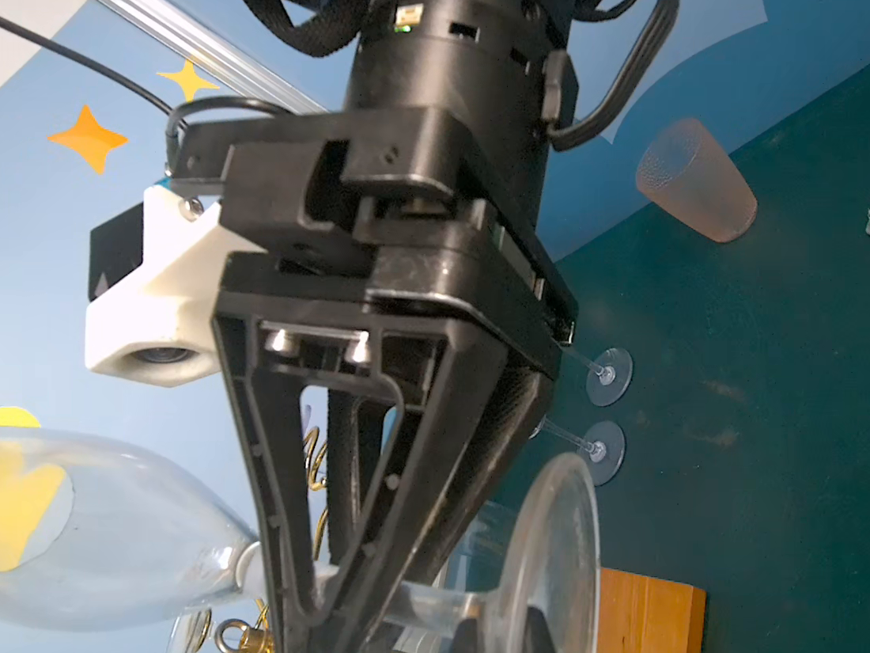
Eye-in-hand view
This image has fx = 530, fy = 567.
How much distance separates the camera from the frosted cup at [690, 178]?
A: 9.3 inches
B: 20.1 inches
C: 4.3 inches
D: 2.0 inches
B: 20.1 inches
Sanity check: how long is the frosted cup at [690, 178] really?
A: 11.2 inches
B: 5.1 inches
B: 5.1 inches
